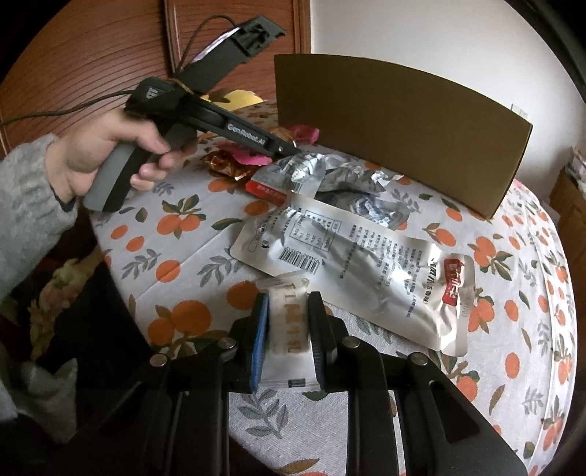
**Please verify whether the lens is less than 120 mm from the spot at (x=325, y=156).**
no

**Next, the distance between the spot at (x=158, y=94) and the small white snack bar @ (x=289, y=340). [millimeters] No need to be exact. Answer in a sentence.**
The spot at (x=158, y=94) and the small white snack bar @ (x=289, y=340) are 172 mm apart.

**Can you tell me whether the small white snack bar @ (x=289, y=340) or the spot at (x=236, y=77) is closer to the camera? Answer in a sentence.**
Between the spot at (x=236, y=77) and the small white snack bar @ (x=289, y=340), the nearer to the camera turns out to be the small white snack bar @ (x=289, y=340).

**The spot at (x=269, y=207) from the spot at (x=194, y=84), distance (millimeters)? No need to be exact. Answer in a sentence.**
A string stretched from the spot at (x=269, y=207) to the spot at (x=194, y=84) would measure 119 mm.

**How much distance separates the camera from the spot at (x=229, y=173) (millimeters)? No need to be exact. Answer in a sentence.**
The distance from the camera to the spot at (x=229, y=173) comes out to 221 mm.

